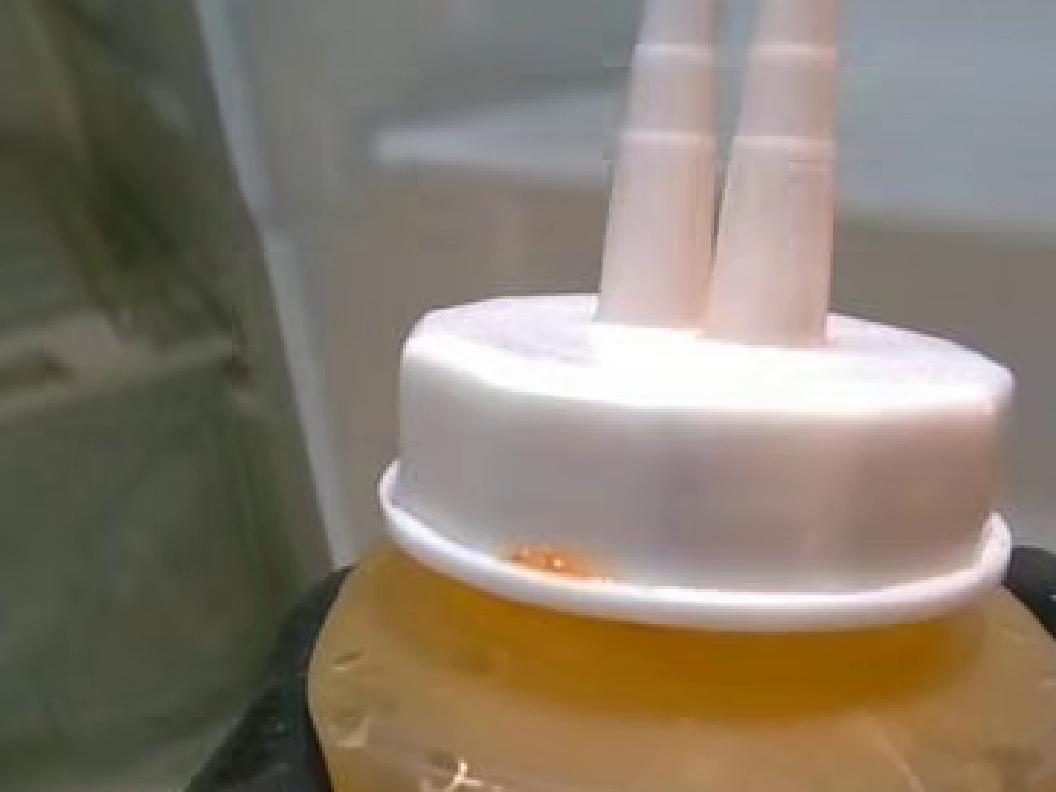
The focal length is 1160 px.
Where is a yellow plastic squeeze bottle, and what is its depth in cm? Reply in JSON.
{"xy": [697, 723], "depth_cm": 5.8}
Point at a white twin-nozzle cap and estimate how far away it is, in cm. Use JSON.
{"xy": [671, 448], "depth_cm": 5.6}
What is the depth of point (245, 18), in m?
0.267
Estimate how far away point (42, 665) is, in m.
0.579
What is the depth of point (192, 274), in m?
0.522
